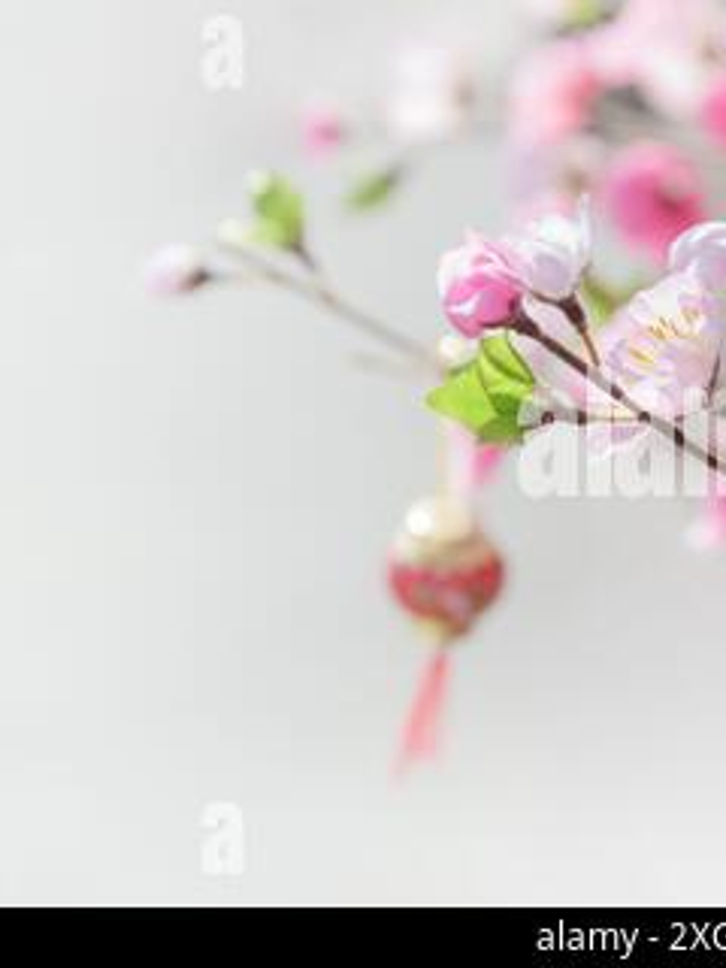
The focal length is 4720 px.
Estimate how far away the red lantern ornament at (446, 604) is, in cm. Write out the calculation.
Edge pixels: (491, 537), (397, 760)
True span ~ 8.0 cm
Apparent span = sqrt((491 - 397)**2 + (760 - 537)**2) = 242 px
Depth = focal length * true span / apparent span = 4720 * 8.0 / 242 = 156.0 cm
